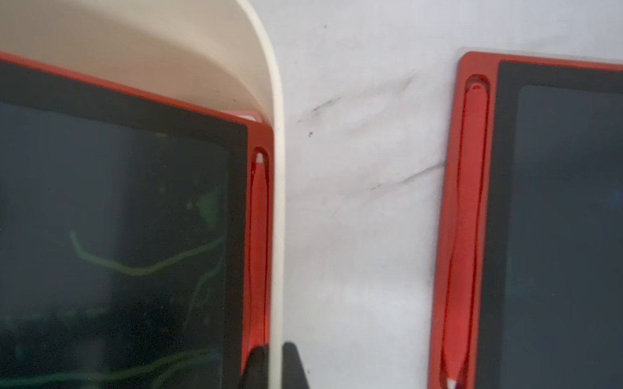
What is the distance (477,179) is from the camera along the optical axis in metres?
0.148

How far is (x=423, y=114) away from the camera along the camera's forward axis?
155 millimetres

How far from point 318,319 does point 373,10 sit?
5.39 inches

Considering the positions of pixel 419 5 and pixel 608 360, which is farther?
pixel 419 5

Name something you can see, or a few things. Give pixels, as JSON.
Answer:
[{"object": "orange-framed writing tablet", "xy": [17, 212]}]

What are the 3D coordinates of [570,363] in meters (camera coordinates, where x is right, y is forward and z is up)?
(0.095, 0.140, -0.058)

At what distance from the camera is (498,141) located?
0.149 meters

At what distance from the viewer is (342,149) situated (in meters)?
0.154

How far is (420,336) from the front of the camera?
0.144 meters

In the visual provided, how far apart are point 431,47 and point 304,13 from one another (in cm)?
6.3

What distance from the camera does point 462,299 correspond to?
143 millimetres

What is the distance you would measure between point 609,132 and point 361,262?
11.1 centimetres

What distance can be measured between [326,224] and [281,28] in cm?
9.4

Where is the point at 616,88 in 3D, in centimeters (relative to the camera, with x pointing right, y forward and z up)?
(12.4, 15.0, 4.1)

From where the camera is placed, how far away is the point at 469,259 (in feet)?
0.473

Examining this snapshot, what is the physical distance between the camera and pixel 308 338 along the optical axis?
0.477ft
